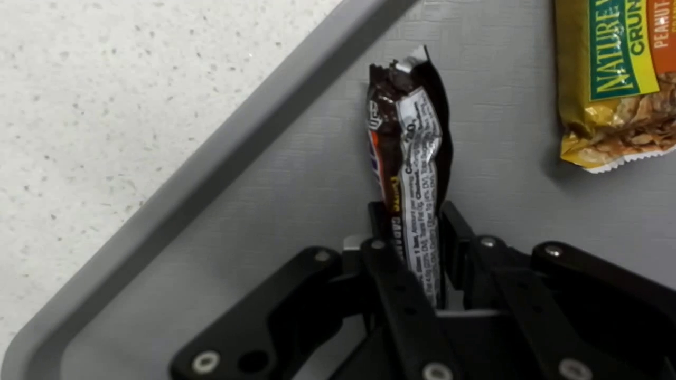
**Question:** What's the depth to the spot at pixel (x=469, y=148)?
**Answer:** Approximately 18.2 centimeters.

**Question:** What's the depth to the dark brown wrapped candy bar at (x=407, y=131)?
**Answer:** Approximately 14.2 centimeters.

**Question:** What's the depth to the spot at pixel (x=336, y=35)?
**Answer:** Approximately 15.3 centimeters.

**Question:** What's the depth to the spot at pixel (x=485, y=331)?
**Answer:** Approximately 8.9 centimeters.

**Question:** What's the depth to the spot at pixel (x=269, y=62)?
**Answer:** Approximately 17.3 centimeters.

